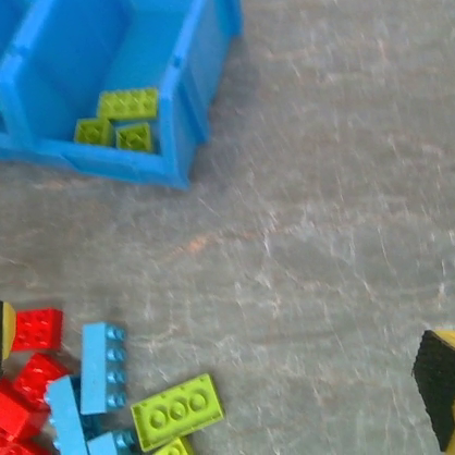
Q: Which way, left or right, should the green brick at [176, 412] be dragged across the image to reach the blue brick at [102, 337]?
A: left
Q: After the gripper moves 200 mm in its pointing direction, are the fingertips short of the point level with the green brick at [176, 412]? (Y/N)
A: N
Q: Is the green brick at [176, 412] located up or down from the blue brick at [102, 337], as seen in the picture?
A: down
